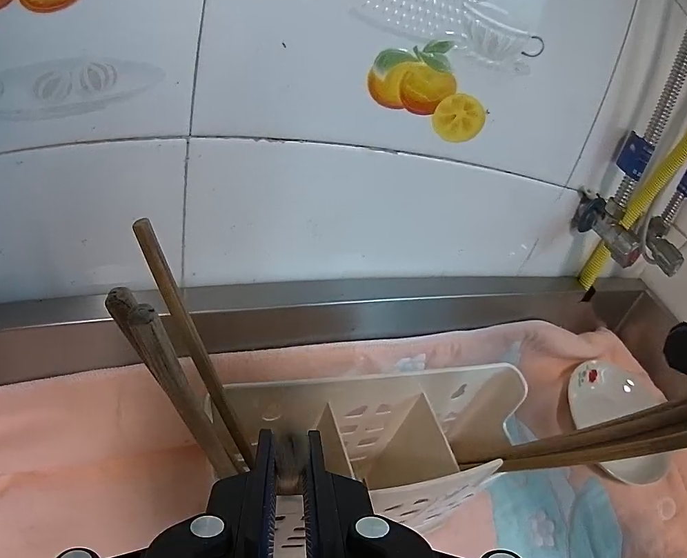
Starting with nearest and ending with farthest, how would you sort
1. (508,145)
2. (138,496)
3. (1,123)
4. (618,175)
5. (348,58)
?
(1,123)
(348,58)
(138,496)
(508,145)
(618,175)

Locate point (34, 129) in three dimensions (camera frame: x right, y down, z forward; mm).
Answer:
(-159, -87, 172)

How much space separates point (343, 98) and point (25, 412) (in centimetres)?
30.5

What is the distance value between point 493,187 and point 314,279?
16.5 centimetres

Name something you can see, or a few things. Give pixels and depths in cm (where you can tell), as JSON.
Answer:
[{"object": "steel ledge", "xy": [355, 312], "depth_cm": 32.5}, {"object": "pink towel", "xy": [24, 443], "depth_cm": 22.9}, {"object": "small flowered dish", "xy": [610, 415]}, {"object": "cream slotted utensil holder", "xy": [396, 436], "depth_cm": 26.4}]

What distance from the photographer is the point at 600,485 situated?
36.9 centimetres

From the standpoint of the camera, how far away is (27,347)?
0.224 meters

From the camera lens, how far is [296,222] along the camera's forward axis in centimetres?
28.4

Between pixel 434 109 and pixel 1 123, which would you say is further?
pixel 434 109

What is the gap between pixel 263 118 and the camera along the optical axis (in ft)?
0.752

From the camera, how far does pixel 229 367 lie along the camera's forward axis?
0.299 metres

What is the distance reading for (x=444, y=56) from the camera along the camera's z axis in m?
0.242

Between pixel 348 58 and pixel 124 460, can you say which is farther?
pixel 124 460

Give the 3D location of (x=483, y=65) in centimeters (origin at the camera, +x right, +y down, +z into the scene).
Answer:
(9.8, -14.7, 25.4)

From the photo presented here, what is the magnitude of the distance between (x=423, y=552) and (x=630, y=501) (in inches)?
18.59

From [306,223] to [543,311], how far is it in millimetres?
300

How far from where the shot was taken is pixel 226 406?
186mm

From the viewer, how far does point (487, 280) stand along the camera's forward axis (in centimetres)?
39.7
